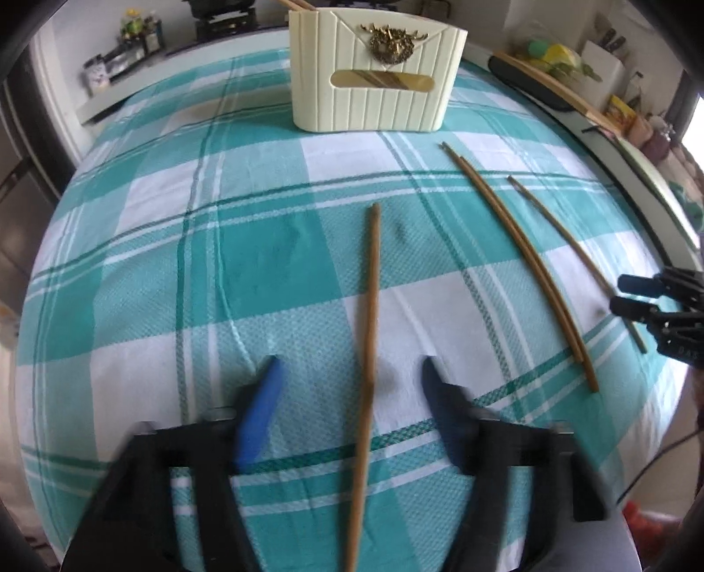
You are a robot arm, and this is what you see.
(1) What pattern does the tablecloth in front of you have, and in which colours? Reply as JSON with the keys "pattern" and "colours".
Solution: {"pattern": "plaid", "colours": ["teal", "white"]}
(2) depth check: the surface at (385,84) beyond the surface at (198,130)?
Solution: no
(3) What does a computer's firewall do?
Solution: Blocks unwanted network traffic
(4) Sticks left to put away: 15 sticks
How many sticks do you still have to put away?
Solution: There are 15 sticks left to put away.
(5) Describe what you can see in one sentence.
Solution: Several thin brown sticks lie on a table covered with a checked cloth, with a cream container at the far side, a kitchen behind it, and gripper fingers in view.
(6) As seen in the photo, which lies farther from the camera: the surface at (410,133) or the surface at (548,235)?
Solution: The surface at (410,133) is farther.
